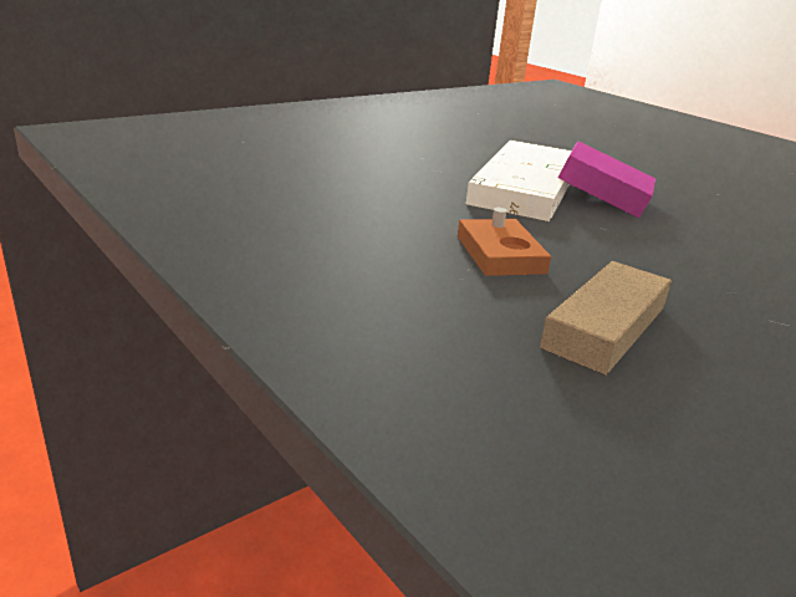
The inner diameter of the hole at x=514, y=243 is 0.8 in.
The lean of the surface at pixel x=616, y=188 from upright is 0°.
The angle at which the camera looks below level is 28°.
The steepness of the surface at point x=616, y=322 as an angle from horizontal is 0°.
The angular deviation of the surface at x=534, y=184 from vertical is 90°.
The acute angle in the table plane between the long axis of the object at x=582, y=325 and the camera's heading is 34°.
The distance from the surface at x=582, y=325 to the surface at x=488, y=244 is 4.4 in.
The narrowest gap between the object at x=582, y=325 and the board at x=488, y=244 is 1.4 in.
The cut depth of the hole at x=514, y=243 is 0.2 in.
